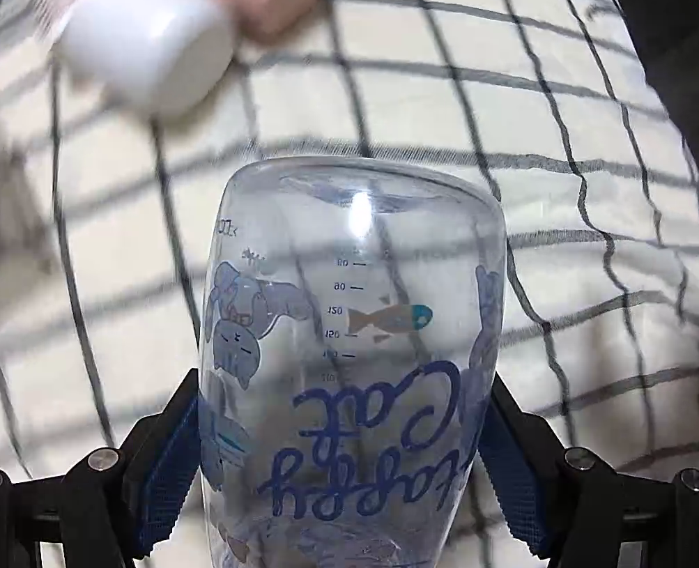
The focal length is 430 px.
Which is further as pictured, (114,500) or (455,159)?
(455,159)

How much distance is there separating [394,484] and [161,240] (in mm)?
158

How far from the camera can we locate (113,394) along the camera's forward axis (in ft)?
0.57

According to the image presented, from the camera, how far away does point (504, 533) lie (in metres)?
0.18

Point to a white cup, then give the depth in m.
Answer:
[147,33], 0.138 m

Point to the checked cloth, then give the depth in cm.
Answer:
(485,127), 20.9 cm

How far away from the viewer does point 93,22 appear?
133mm

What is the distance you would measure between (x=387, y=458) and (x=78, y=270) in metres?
0.18

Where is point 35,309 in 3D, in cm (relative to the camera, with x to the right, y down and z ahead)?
(-15.8, 1.5, 17.3)

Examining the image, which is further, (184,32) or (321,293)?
(184,32)

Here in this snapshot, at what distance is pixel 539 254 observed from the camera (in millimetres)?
202

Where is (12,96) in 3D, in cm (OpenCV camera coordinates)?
(-20.8, -11.3, 18.2)

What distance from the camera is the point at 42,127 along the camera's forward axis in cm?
18.3

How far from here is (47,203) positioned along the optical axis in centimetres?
18.0

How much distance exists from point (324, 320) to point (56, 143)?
209mm

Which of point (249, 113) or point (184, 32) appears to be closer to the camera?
point (184, 32)

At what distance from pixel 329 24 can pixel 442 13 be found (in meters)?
0.07

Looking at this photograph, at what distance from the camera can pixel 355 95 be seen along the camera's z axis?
8.03 inches

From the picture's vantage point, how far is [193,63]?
0.516 ft

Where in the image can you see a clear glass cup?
(349, 392)
